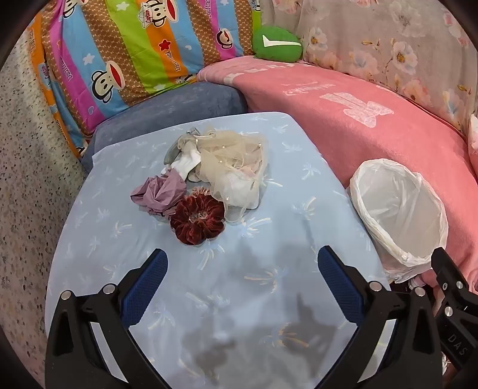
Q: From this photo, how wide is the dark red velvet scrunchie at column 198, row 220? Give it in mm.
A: Roughly 83 millimetres.
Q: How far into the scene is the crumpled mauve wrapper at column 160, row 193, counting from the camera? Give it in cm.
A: It's roughly 26.7 centimetres from the lens.
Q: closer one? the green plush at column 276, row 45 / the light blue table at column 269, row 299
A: The closer one is the light blue table.
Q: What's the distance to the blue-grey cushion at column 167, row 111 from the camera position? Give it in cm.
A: Roughly 66.8 centimetres.
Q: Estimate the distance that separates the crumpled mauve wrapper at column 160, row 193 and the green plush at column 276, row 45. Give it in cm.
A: 124.1 centimetres
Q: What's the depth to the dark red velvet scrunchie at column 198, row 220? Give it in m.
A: 0.266 metres, roughly.
